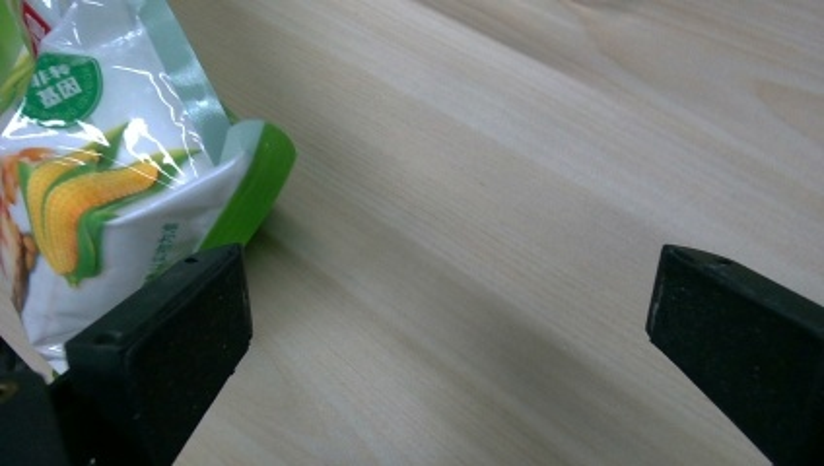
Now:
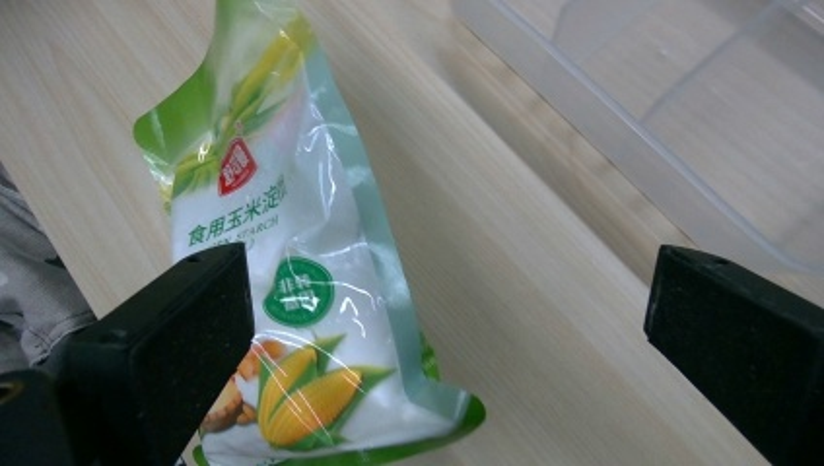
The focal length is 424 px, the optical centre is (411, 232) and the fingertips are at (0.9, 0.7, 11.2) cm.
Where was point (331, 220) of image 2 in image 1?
[95, 8]
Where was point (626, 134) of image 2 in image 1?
out of view
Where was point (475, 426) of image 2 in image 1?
[286, 171]
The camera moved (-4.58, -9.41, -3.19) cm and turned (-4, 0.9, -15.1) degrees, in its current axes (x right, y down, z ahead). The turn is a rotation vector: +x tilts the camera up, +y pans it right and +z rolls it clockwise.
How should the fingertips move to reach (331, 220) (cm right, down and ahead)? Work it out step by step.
Same point in image 1: (95, 8)
Lens distortion: small
Without the rotation = (95, 8) rotated by (4, -0.9, 15.1) degrees = (147, -115)
Parallax in y = -115 - 220 = -335 px
Pixels from centre = -115 - 232 = -347 px
Depth = (focal length * move down - pixels from centre * move ahead) / parallax = (424 * (-9.41) - (-347) * (-3.19)) / (-335) = (-3989.84 - 1106.93) / (-335) = -5096.77 / (-335) = 15.2 cm
Right of the camera = (x - centre x) * depth / focal length = (331 - 411) * 15.2 / 424 = -2.9 cm
Down from the camera = (y - centre y) * depth / focal length = (220 - 232) * 15.2 / 424 = -0.4 cm
Offset = (right, down, depth) - fingertips = (-2.9, -0.4, 15.2) - (0.9, 0.7, 11.2) = (-3.8, -1.1, 4.0) cm
Between the fingers? no
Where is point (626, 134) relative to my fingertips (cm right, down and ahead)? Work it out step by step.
Same point in image 1: out of view, so can't triangulate
Depth: about 17.2 cm
Right of the camera = (x - centre x) * depth / focal length = (626 - 411) * 17.2 / 424 = 8.7 cm
Down from the camera = (y - centre y) * depth / focal length = (134 - 232) * 17.2 / 424 = -4.0 cm
Offset = (right, down, depth) - fingertips = (8.7, -4.0, 17.2) - (0.9, 0.7, 11.2) = (7.8, -4.7, 6.0) cm
Between the fingers? no
